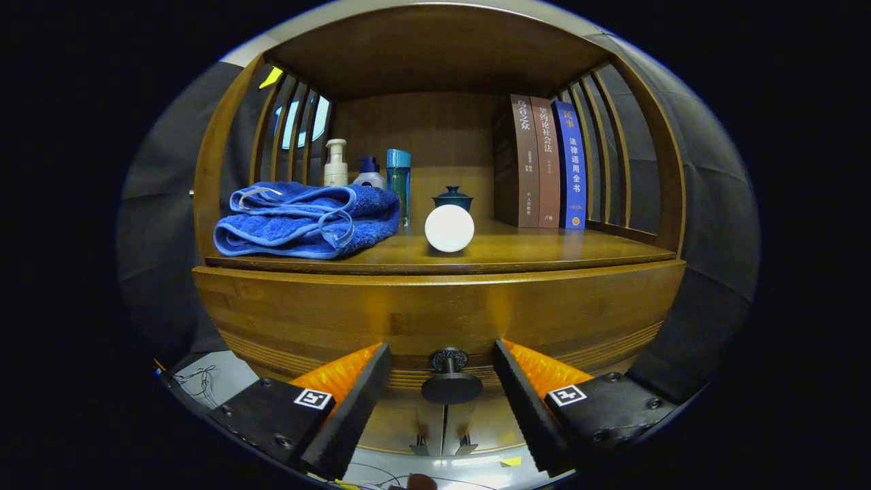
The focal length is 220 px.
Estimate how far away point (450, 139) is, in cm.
42.8
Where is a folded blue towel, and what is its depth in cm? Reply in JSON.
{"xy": [306, 221], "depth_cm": 15.0}
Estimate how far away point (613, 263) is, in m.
0.140
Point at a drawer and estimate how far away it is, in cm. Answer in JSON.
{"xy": [326, 320], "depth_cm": 12.2}
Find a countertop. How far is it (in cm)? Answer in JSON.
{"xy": [544, 248], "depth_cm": 18.0}
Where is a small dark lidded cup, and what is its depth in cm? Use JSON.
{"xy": [452, 198], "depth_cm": 35.6}
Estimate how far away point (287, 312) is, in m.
0.121
